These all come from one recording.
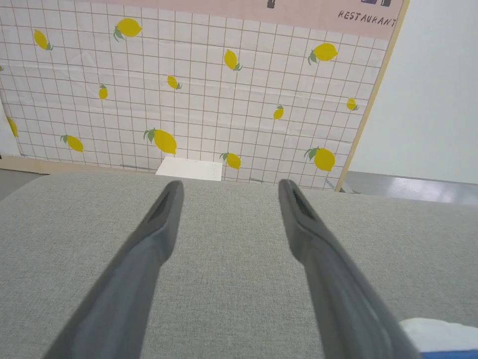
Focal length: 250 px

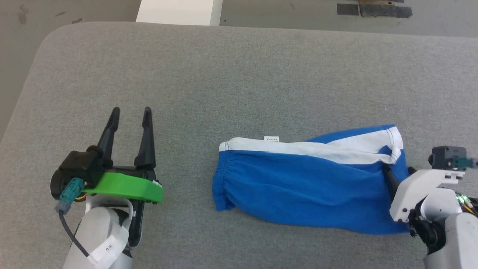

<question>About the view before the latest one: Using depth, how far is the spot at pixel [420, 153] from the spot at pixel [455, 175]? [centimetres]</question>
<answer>distance from the spot at pixel [420, 153] to the spot at pixel [455, 175] is roughly 24.0 centimeters</answer>
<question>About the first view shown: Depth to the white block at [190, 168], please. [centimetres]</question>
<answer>Looking through the camera, the white block at [190, 168] is about 84.6 centimeters away.</answer>
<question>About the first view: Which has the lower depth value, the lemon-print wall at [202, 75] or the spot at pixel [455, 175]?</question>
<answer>Depth-wise, of the lemon-print wall at [202, 75] and the spot at pixel [455, 175], the nearer is the lemon-print wall at [202, 75].</answer>
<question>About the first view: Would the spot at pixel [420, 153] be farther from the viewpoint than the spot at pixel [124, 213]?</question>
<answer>yes</answer>
